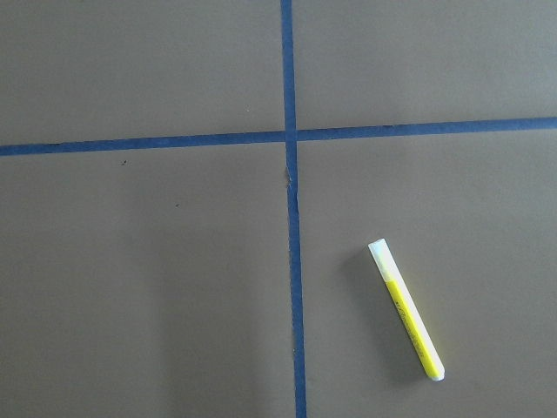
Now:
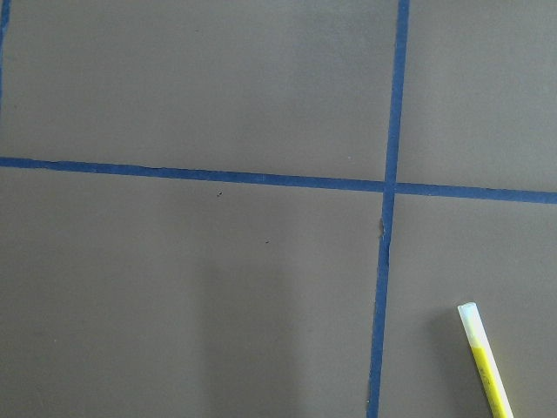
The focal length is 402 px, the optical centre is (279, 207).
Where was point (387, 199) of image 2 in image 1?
[290, 148]
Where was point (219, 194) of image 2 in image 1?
[124, 163]
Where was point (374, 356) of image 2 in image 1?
[294, 304]
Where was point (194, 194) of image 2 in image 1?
[99, 166]
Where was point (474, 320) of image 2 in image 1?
[385, 255]
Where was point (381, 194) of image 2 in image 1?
[283, 144]
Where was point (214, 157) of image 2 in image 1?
[114, 126]
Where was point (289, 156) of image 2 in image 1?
[189, 116]
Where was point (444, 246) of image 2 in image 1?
[349, 188]
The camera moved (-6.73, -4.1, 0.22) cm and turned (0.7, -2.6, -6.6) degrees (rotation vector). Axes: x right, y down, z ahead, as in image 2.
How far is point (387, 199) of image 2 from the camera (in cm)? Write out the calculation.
Match in image 1: (290, 148)
Lens distortion: small
Corrected for the turn = (290, 148) rotated by (-0.7, 2.6, 6.6) degrees = (315, 156)
Shift in x = 315 − 387 = -72 px
Pixels from centre = 315 − 279 = 36 px
Depth = (focal length × move right − pixels from centre × move ahead) / shift = (402 × (-6.73) − 36 × 0.22) / (-72) = (-2705.46 − 7.92) / (-72) = -2713.38 / (-72) = 37.7 cm
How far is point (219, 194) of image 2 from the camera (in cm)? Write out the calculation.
Match in image 1: (124, 163)
Lens distortion: small
Corrected for the turn = (124, 163) rotated by (-0.7, 2.6, 6.6) degrees = (150, 152)
Shift in x = 150 − 219 = -69 px
Pixels from centre = 150 − 279 = -129 px
Depth = (focal length × move right − pixels from centre × move ahead) / shift = (402 × (-6.73) − (-129) × 0.22) / (-69) = (-2705.46 − (-28.38)) / (-69) = -2677.08 / (-69) = 38.8 cm
